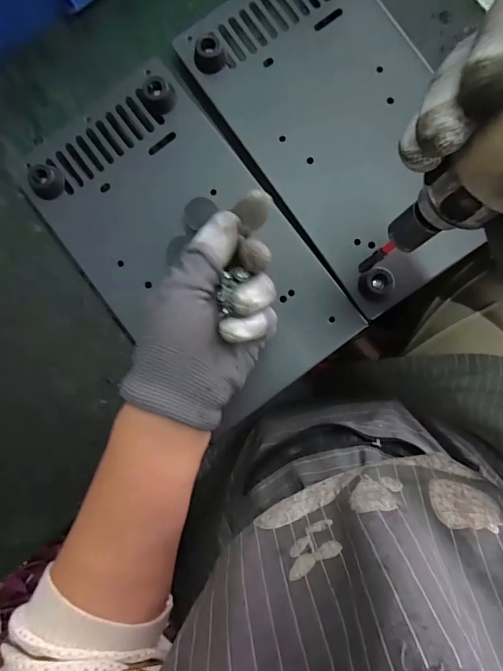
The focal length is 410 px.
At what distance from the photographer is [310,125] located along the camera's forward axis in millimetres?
319

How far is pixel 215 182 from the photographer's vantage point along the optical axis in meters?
0.324

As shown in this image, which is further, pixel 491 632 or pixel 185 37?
pixel 185 37

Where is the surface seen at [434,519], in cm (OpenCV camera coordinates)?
(10.3, 10.4, 23.0)

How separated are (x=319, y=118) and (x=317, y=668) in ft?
1.120

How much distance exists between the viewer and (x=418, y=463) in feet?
0.875

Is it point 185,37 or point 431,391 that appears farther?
point 431,391

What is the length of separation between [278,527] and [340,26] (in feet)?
1.214

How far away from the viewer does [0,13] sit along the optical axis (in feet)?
1.074

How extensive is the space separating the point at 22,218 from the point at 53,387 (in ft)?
0.464

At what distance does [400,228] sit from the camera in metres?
0.203

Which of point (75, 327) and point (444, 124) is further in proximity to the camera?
point (75, 327)

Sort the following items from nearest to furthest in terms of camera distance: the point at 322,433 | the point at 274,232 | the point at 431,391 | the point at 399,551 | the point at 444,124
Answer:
the point at 444,124 < the point at 399,551 < the point at 274,232 < the point at 322,433 < the point at 431,391

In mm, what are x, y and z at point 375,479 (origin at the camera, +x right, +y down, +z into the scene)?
(77, 89, 253)

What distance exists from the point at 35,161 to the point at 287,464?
1.059ft

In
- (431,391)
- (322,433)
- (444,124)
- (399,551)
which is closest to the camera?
(444,124)

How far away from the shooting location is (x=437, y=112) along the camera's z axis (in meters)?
0.136

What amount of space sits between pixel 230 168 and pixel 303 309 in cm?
12.4

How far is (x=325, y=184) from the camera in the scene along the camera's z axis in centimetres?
31.5

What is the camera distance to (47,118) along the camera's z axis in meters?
0.352

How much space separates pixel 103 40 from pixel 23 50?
0.067 metres

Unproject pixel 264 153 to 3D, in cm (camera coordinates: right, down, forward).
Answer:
(1.0, -14.0, 32.2)

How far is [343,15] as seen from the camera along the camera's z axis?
324 mm
